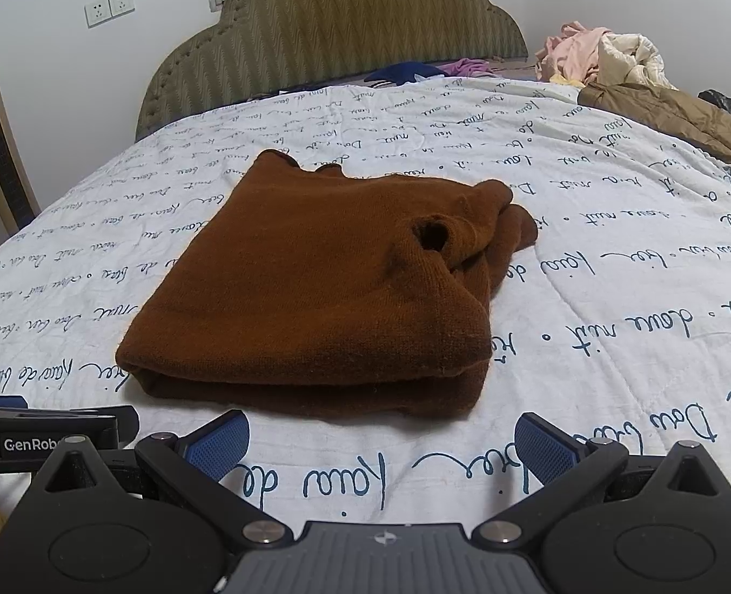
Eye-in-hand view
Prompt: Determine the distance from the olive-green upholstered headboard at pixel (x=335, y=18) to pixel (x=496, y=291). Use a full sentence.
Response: In the real scene, the olive-green upholstered headboard at pixel (x=335, y=18) and pixel (x=496, y=291) are separated by 160.9 cm, point to point.

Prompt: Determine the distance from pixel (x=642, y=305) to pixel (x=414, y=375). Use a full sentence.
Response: In the real scene, pixel (x=642, y=305) and pixel (x=414, y=375) are separated by 16.6 cm, point to point.

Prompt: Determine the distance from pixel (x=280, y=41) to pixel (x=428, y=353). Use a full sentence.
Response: In the real scene, pixel (x=280, y=41) and pixel (x=428, y=353) are separated by 155.7 cm, point to point.

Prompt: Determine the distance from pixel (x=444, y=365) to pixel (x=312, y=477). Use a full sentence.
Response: In the real scene, pixel (x=444, y=365) and pixel (x=312, y=477) are separated by 7.6 cm, point to point.

